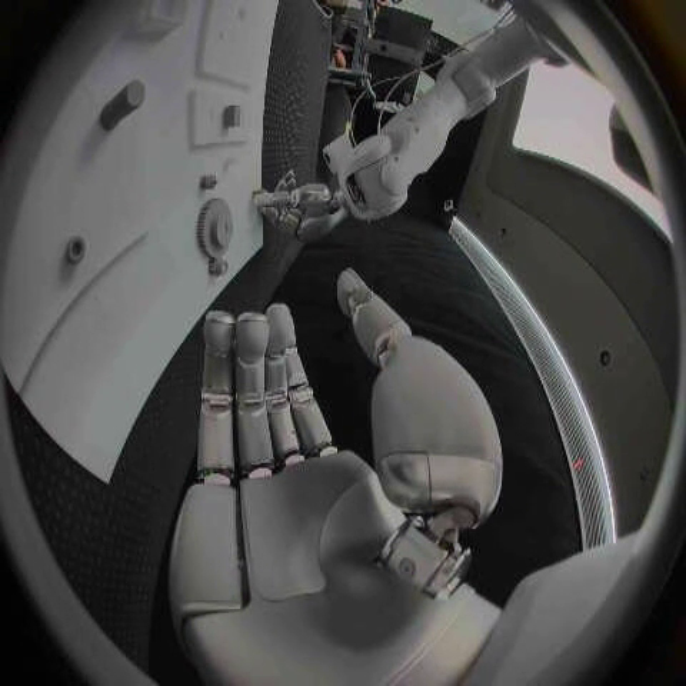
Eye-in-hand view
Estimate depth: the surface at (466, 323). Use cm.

115.7

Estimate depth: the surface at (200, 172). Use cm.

14.3

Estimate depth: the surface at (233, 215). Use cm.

23.2

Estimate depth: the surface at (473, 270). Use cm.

159.5

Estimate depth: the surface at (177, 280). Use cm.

15.8

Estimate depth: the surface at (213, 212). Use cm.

17.6

